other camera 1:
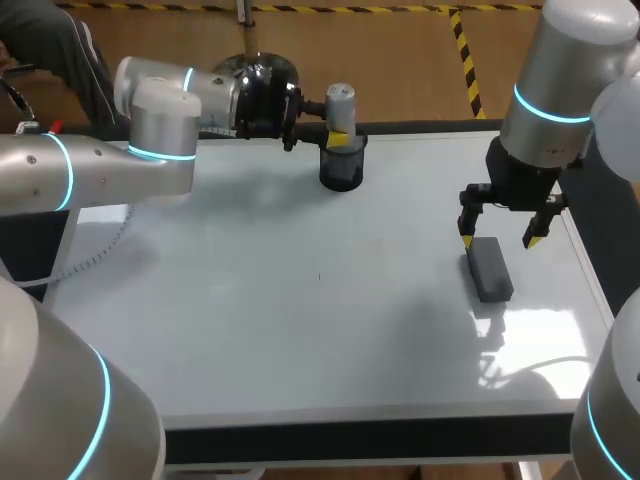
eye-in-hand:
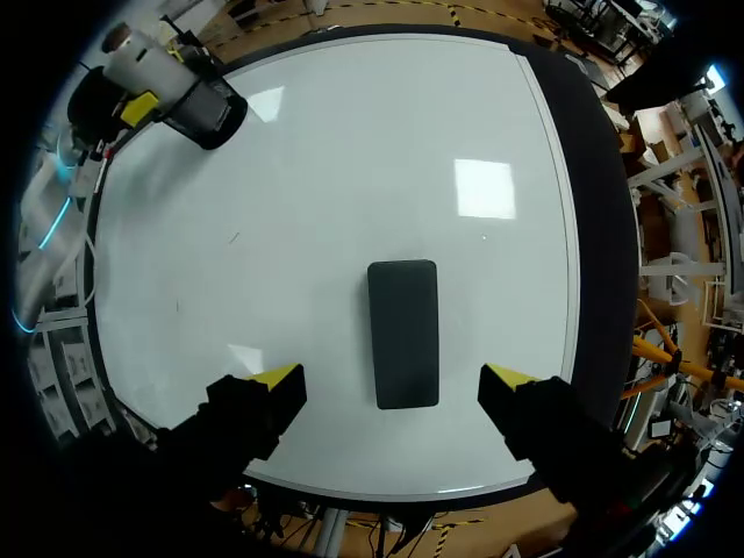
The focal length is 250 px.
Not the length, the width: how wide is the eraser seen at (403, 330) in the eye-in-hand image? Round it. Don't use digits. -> five centimetres
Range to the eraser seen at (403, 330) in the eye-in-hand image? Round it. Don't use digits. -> seventeen centimetres
